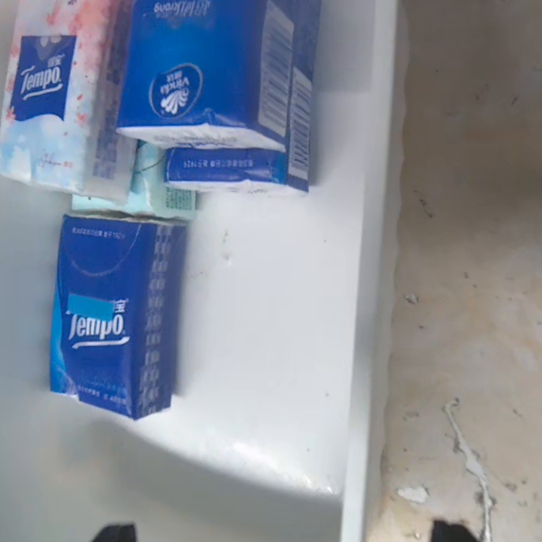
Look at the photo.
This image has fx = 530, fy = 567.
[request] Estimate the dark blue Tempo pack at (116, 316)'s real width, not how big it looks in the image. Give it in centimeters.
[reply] 5.4 centimeters
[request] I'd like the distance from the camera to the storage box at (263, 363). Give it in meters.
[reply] 0.216 meters
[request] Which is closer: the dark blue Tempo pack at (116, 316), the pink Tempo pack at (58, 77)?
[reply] the pink Tempo pack
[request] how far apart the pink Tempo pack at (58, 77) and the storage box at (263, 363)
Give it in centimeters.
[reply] 12.5 centimeters
